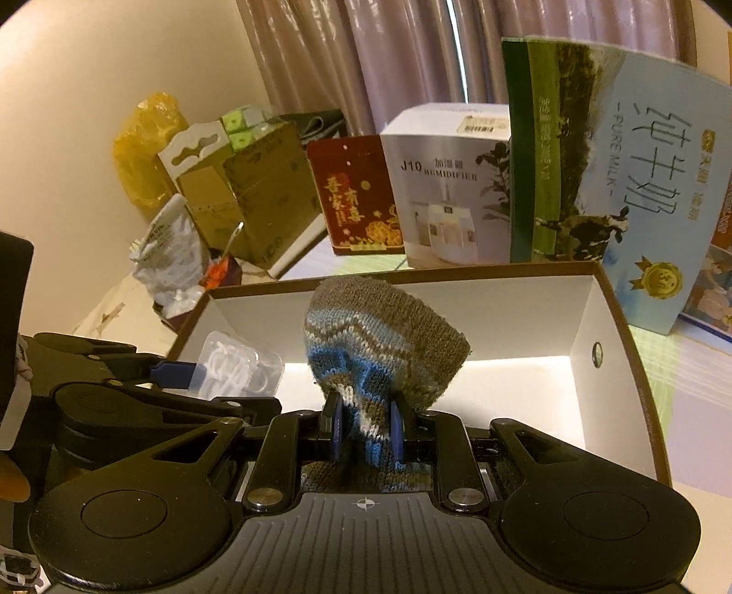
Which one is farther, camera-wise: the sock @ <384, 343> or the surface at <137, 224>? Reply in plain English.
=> The surface at <137, 224>.
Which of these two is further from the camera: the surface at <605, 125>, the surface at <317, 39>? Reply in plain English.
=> Farther: the surface at <317, 39>
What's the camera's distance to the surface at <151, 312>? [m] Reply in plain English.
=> 1.039 m or so.
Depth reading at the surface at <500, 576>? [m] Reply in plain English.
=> Close to 0.036 m.
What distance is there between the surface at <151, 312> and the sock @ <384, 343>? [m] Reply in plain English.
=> The distance is about 1.188 m.
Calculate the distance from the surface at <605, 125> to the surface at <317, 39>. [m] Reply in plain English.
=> Looks like 1.425 m.
